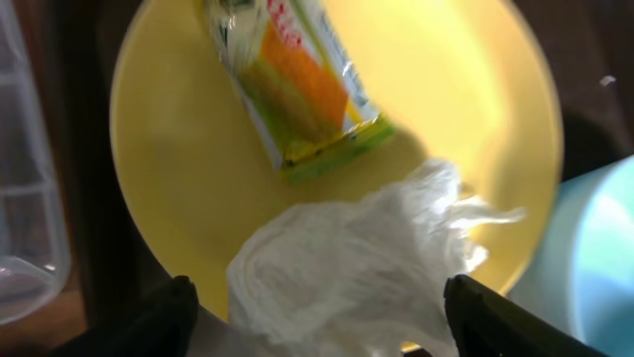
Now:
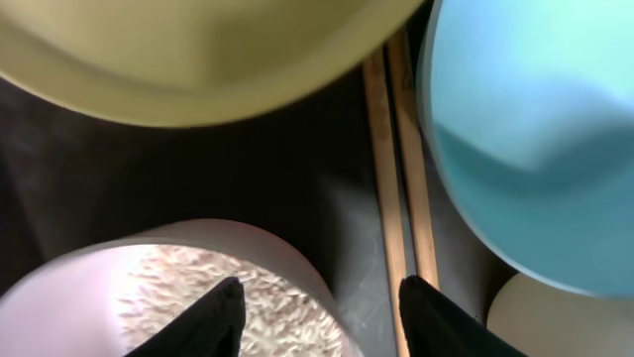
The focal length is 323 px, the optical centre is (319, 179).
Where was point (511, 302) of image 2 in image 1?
out of view
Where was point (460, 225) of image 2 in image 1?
out of view
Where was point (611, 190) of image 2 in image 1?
out of view
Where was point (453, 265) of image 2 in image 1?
out of view
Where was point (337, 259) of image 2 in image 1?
out of view
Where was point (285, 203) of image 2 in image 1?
out of view
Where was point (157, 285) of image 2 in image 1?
out of view
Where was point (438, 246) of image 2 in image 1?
out of view
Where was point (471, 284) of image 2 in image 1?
out of view
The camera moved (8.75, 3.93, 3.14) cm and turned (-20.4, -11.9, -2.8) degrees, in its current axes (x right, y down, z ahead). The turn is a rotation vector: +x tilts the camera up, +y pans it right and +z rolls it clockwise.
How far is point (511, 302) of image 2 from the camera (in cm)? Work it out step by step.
Match in image 1: out of view, so can't triangulate
Depth ≈ 12.4 cm
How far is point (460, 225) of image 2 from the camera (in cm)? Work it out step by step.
Match in image 1: out of view, so can't triangulate
Depth ≈ 13.0 cm
